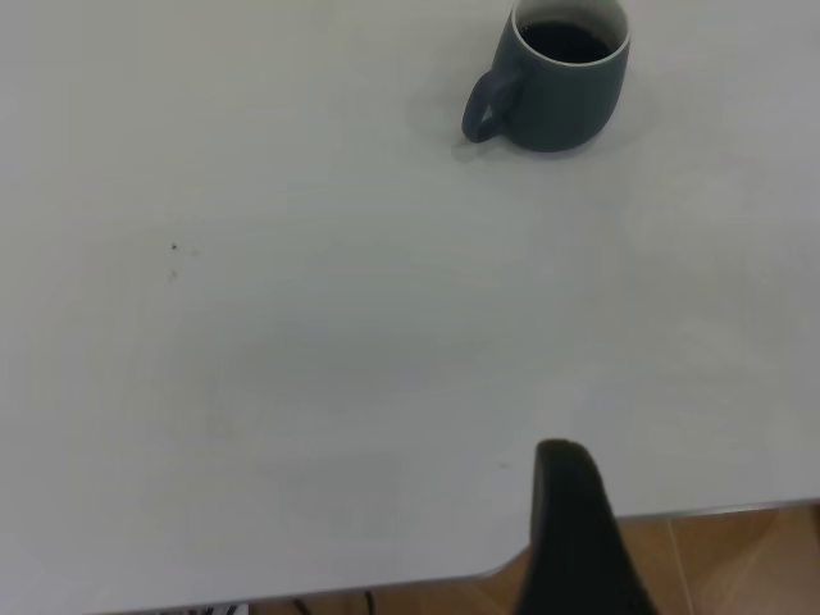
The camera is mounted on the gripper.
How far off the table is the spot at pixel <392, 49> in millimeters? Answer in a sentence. Its height is 0 mm.
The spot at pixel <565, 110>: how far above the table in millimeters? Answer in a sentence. Its height is 57 mm.
